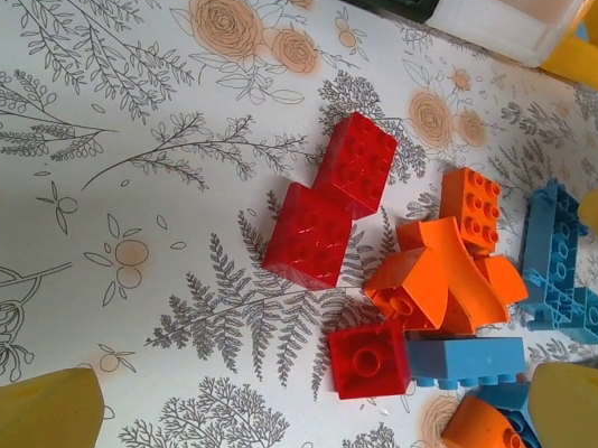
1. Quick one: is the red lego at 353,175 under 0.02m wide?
nope
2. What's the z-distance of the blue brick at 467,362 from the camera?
Approximately 0.221m.
